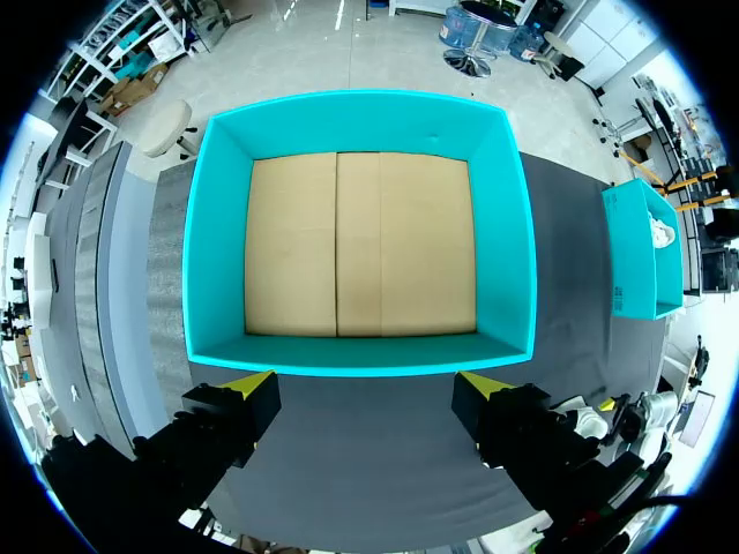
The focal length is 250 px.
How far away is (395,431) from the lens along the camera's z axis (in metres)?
0.345

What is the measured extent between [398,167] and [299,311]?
10.25 inches

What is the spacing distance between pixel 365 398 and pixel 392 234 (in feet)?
0.817

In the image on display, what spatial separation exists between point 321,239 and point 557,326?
0.441 m

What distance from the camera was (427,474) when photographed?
34.5cm

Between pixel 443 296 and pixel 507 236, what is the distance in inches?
5.05

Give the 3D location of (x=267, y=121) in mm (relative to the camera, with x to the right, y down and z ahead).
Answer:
(-128, -206, 243)

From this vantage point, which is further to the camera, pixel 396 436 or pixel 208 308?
pixel 396 436

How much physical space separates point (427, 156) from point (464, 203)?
96mm

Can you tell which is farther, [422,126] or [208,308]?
[422,126]

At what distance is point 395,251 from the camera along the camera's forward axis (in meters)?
0.341

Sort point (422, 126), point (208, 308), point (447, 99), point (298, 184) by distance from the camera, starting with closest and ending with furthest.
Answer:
point (447, 99)
point (208, 308)
point (422, 126)
point (298, 184)

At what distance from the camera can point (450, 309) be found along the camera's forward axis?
1.114 ft

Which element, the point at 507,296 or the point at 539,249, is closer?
the point at 507,296

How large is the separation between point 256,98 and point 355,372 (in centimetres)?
53.6

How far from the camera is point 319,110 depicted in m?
0.236

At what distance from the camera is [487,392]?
0.075 m

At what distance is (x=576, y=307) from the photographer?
34.8 centimetres

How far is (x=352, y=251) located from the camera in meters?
0.340

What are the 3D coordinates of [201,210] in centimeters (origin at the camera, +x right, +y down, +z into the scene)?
(-19.1, -8.3, 22.4)

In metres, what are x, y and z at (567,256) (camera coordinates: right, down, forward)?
(0.382, -0.050, 0.349)

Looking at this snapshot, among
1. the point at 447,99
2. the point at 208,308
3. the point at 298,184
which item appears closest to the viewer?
the point at 447,99

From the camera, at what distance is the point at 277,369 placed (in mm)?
206
